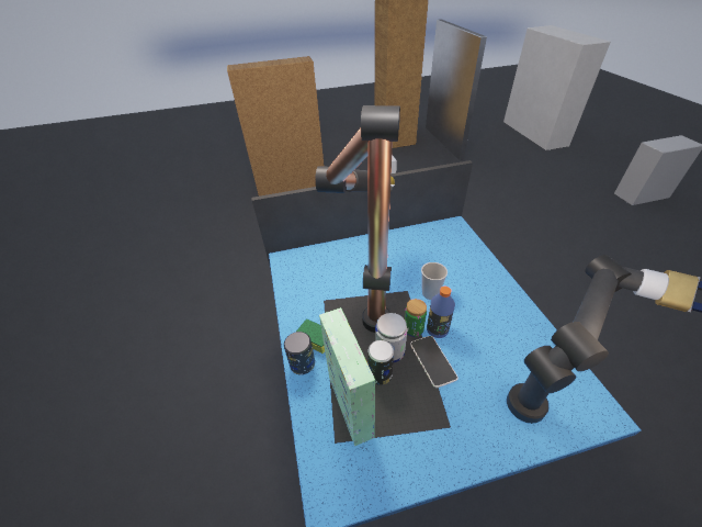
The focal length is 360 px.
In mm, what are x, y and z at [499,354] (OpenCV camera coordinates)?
(429, 261, 1028)

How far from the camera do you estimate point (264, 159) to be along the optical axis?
8.907 feet

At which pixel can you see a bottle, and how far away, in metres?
[440, 313], 0.998 metres

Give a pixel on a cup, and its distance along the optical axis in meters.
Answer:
(432,284), 1.124 meters

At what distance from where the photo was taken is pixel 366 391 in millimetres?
697

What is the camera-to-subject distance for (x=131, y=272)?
7.578 feet

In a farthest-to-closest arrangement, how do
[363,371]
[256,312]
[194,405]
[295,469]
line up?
1. [256,312]
2. [194,405]
3. [295,469]
4. [363,371]

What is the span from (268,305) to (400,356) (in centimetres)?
122.0

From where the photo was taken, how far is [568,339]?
0.742 meters

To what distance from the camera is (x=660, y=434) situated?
146.6cm

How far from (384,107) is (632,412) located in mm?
1706

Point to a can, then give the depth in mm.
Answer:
(381, 361), 890 mm

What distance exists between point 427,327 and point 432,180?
595 millimetres

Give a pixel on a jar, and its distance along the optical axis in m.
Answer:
[416, 317], 1.015 m

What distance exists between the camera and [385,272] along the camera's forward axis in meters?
0.961

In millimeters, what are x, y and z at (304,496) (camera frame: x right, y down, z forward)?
(-103, 516, 788)

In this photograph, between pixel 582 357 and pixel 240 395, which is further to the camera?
pixel 240 395

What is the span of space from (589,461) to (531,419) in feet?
2.742

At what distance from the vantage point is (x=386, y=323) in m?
0.963

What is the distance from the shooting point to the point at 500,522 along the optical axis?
1.273 meters

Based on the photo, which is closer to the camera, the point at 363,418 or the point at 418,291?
the point at 363,418
